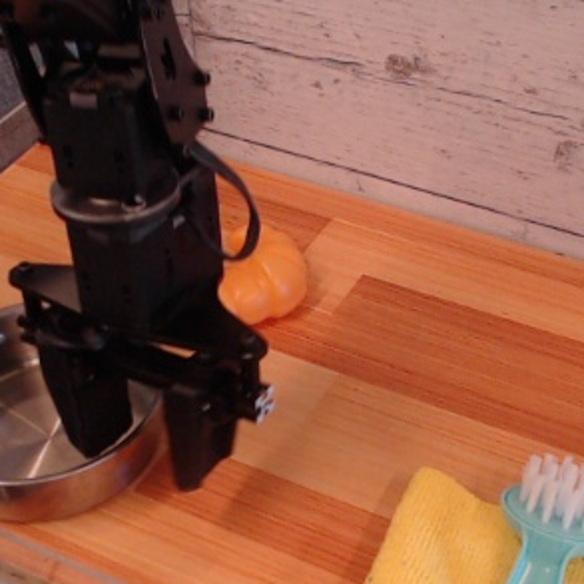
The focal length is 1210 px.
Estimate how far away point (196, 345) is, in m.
0.384
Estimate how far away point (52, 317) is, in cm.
42.0
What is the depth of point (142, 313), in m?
0.386
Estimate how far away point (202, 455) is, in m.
0.408
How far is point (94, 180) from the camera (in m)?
0.362
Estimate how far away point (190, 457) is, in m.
0.409
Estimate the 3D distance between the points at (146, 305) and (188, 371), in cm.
2.6
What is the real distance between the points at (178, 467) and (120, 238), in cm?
8.7
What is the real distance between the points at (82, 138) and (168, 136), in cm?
2.5
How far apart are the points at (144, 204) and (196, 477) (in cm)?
10.0
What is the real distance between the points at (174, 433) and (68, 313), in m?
0.058
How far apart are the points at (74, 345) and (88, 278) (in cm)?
3.6
